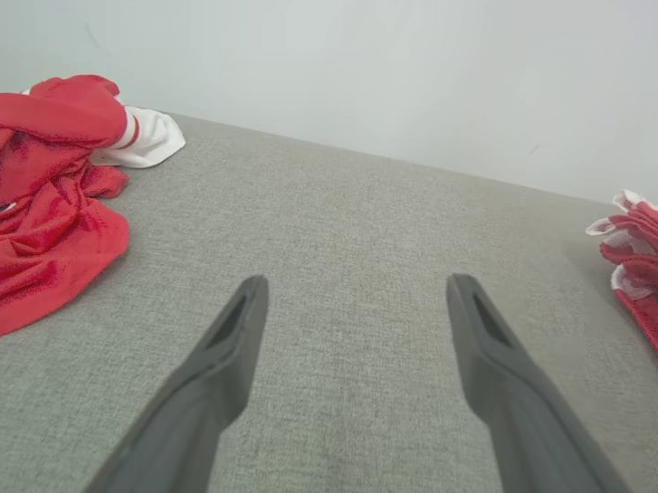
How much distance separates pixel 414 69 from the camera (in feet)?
1.838

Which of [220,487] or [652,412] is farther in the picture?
[652,412]

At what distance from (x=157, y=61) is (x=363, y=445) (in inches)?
22.11

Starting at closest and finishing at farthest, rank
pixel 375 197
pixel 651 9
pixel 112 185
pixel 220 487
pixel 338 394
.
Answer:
pixel 220 487 < pixel 338 394 < pixel 112 185 < pixel 375 197 < pixel 651 9

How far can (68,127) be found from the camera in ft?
0.893

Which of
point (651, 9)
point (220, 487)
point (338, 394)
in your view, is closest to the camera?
point (220, 487)

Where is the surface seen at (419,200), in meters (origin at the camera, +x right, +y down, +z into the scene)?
(0.074, -0.037, 0.356)

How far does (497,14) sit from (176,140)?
1.328 feet

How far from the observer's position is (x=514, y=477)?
0.066 metres

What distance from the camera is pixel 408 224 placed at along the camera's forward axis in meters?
0.315

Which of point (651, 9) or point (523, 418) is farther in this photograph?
point (651, 9)

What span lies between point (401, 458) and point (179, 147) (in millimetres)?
298

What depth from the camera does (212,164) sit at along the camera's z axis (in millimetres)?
353

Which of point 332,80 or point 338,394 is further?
point 332,80

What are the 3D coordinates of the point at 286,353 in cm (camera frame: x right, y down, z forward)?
(-1.9, 5.0, 20.4)

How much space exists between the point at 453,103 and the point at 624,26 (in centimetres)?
21.7

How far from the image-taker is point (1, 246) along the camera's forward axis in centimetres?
20.8

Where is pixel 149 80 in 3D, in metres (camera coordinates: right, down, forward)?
(-0.229, -0.213, 0.590)

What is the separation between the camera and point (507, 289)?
267 mm

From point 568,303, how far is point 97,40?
23.96 inches

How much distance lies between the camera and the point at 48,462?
156mm

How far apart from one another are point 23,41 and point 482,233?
24.14 inches

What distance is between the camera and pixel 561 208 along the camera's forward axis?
0.405 m
